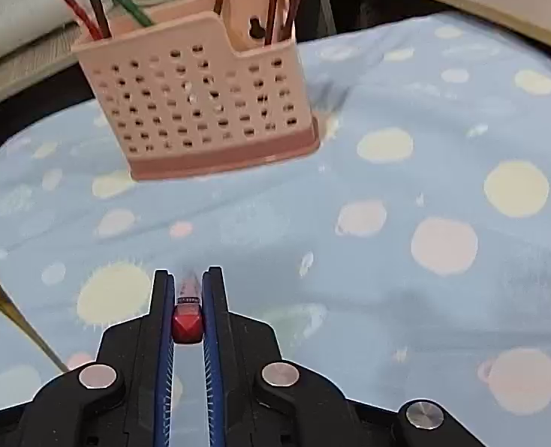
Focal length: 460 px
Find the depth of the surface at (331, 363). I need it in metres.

0.266 metres

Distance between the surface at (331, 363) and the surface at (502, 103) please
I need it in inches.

11.7 inches

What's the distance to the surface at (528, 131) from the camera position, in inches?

14.2 inches

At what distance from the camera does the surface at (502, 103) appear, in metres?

0.397 metres

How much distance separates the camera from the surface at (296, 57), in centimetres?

36.0 centimetres

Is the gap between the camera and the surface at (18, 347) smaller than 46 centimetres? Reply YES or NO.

YES

